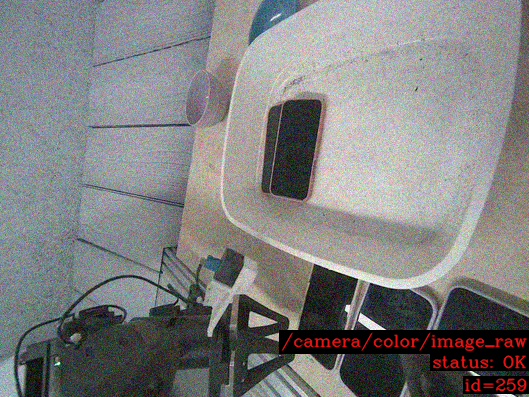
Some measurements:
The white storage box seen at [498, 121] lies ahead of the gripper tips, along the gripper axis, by 4.2 inches.
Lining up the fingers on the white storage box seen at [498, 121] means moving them 5.6 inches right and 2.3 inches up.
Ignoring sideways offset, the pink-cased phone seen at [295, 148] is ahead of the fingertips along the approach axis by 12.2 inches.
